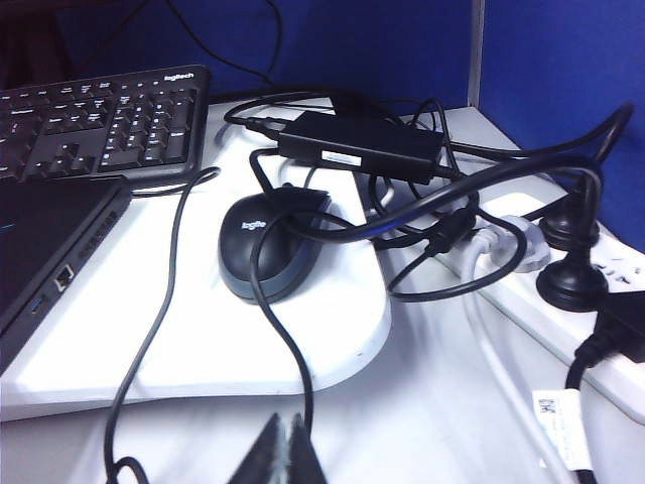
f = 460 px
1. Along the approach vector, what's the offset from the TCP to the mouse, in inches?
Approximately 5.7in.
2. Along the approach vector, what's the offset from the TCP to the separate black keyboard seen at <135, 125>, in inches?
Approximately 13.6in.
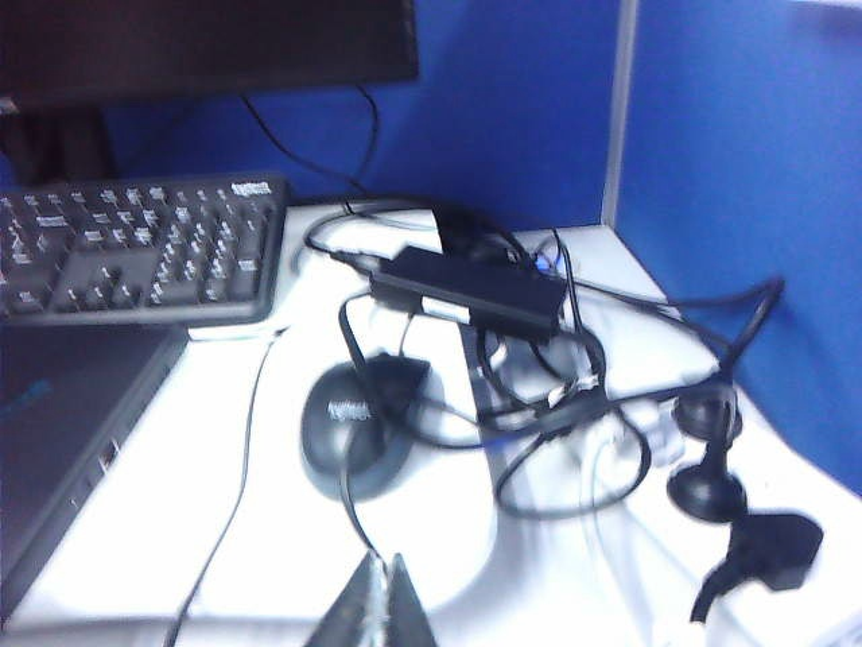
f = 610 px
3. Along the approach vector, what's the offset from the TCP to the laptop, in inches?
Approximately 7.9in.
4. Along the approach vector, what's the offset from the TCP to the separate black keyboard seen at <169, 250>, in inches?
Approximately 13.8in.
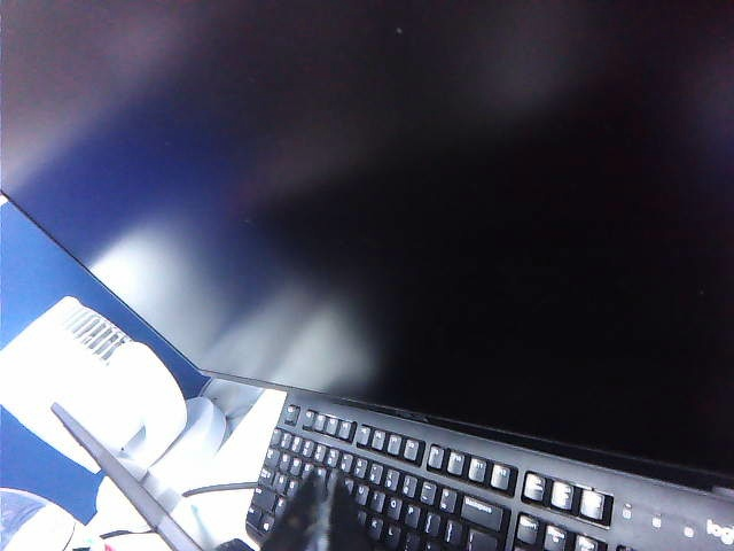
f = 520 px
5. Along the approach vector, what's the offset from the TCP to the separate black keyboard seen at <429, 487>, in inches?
Approximately 7.9in.
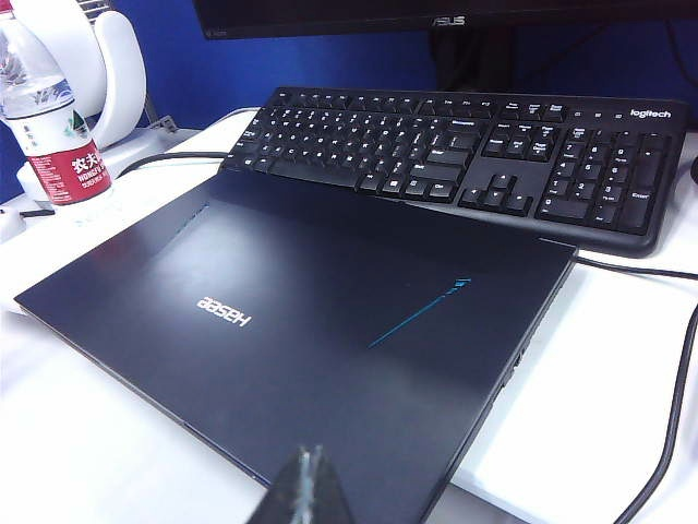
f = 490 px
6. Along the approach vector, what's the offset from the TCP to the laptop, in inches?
Approximately 7.7in.
